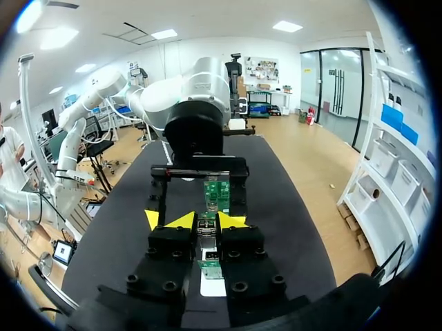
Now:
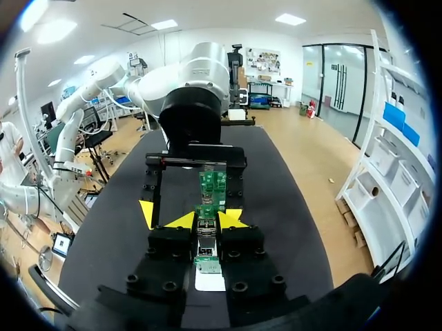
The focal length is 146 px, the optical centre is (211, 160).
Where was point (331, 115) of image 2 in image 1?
[330, 121]
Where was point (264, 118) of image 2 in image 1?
[264, 126]
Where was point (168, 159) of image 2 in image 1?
[173, 171]
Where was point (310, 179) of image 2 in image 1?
[311, 186]
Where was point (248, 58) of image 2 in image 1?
[247, 67]
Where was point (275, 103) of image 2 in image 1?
[275, 111]
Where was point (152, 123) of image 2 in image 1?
[152, 133]
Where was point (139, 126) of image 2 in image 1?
[140, 136]
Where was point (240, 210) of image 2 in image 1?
[244, 218]
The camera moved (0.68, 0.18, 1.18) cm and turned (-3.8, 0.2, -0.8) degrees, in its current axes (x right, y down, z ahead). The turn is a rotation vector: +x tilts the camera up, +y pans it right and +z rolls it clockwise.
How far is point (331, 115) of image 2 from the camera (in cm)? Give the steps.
Same point in image 1: (330, 121)
Lens distortion: too large to triangulate
Estimated depth ≈ 277.1 cm
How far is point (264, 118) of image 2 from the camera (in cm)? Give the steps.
Same point in image 1: (264, 126)
Lens distortion: small
Corrected for the turn = (264, 126) rotated by (3.8, -0.2, 0.8) degrees = (265, 116)
Parallax in y = 116 - 118 = -2 px, too small to triangulate
Estimated depth ≈ 296.1 cm
